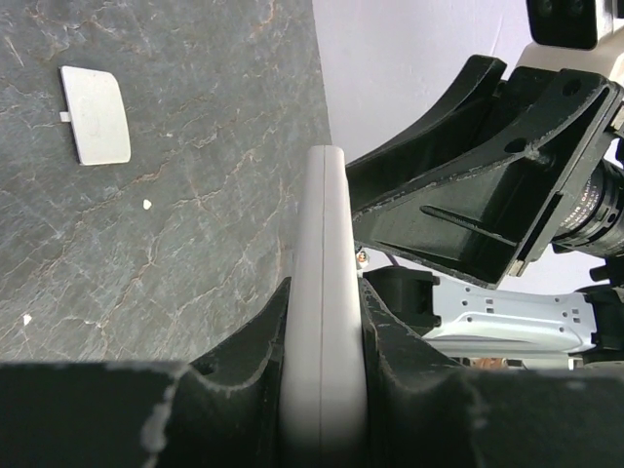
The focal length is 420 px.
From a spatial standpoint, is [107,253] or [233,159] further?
[233,159]

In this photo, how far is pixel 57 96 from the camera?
210 millimetres

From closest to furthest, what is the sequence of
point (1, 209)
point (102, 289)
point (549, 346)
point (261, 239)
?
point (1, 209) → point (102, 289) → point (261, 239) → point (549, 346)

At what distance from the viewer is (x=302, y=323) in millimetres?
95

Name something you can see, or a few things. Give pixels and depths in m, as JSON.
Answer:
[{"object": "grey stone table", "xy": [195, 127], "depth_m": 0.321}]

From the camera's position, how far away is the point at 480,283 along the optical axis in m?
0.191

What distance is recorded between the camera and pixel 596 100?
0.164 metres

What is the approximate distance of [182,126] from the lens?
0.305m

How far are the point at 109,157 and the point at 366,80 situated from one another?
1.828 ft

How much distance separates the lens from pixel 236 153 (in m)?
0.379

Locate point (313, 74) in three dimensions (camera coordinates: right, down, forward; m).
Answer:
(0.003, -0.233, 0.613)

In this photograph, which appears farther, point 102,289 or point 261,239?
point 261,239

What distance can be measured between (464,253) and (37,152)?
0.204m

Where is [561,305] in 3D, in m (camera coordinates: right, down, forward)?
(0.289, 0.083, 0.471)

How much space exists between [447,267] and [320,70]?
21.20 inches

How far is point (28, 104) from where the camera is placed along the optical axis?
0.196 meters

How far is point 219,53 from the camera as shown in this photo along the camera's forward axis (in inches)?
14.21

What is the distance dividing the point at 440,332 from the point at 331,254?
378 millimetres
